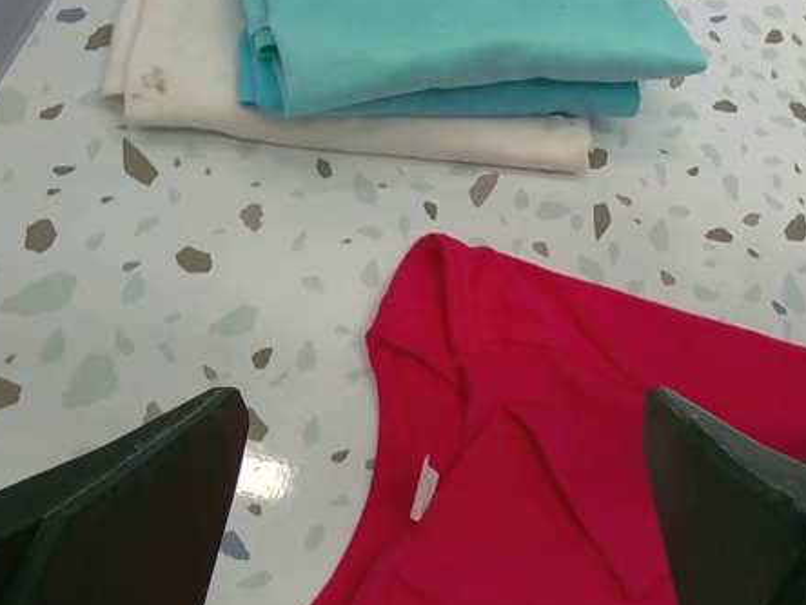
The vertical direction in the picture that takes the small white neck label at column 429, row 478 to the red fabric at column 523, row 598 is down.
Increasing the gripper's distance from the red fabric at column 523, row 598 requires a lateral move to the left.
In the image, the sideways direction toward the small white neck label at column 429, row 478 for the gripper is left.
